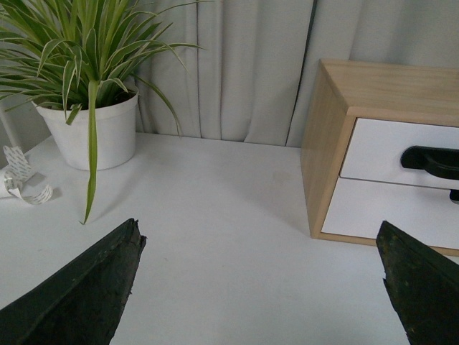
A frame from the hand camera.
The gap between the jaw tips and the similar potted plant is about 0.384 m.
Seen from the camera, the drawer at (378, 144) lies at a depth of 0.332 m.
To center on the drawer at (378, 144), the arm must translate right.
